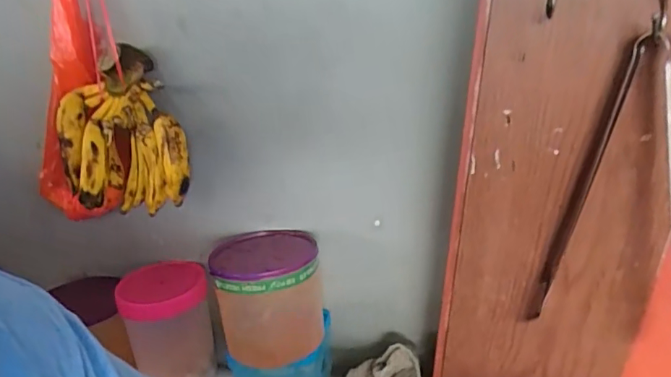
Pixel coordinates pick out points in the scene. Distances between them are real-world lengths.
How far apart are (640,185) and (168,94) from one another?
1.943 ft

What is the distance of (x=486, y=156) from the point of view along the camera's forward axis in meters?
0.497

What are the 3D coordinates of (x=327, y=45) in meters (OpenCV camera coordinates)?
(-0.010, -0.164, 0.580)

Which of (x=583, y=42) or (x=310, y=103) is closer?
(x=583, y=42)

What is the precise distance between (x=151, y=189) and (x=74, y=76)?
0.174m

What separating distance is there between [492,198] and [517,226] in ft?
0.138

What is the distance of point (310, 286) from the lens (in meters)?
0.644

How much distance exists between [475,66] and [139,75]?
1.383ft

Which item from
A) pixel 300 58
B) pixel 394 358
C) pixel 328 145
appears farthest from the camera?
pixel 328 145

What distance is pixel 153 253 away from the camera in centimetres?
81.4

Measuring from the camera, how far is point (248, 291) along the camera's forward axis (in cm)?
61.4

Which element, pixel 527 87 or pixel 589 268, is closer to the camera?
pixel 527 87

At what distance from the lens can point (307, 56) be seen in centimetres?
62.6

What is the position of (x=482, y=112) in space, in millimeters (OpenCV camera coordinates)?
(141, -73, 481)

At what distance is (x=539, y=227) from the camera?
51.9 cm

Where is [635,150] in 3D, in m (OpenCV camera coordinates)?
(0.276, -0.035, 0.463)

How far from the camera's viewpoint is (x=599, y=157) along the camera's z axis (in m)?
0.468

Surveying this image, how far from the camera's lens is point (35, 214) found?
2.697ft

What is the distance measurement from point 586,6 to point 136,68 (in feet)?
1.685

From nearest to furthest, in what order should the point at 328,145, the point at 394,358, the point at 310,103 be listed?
the point at 394,358
the point at 310,103
the point at 328,145

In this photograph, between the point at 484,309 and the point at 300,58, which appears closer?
the point at 484,309

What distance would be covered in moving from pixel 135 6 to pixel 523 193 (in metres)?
0.605

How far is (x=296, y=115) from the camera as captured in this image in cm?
85.3
